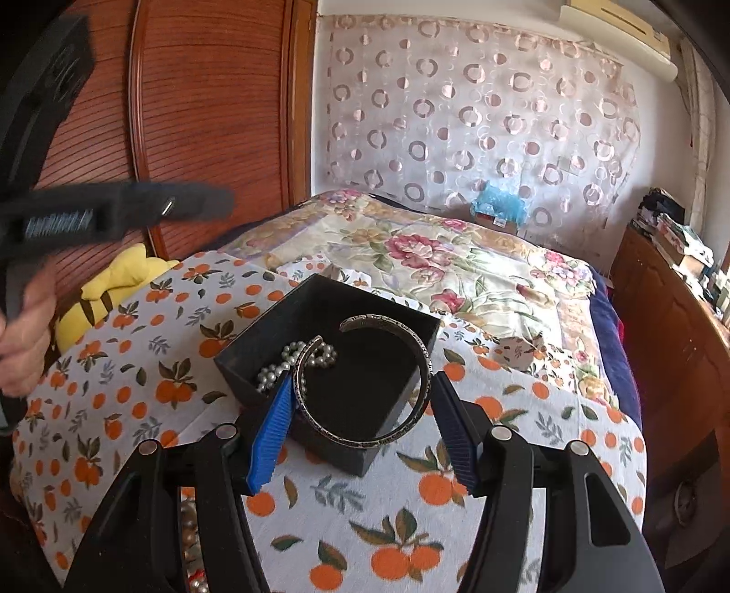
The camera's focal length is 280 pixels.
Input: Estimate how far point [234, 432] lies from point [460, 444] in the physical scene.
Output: around 6.8 cm
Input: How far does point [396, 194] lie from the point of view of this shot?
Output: around 198.9 cm
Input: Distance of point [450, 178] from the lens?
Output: around 175.2 cm
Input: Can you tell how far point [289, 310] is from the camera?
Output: around 24.6 cm
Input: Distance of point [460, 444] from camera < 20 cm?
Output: yes
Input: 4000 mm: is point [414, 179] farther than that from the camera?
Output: no
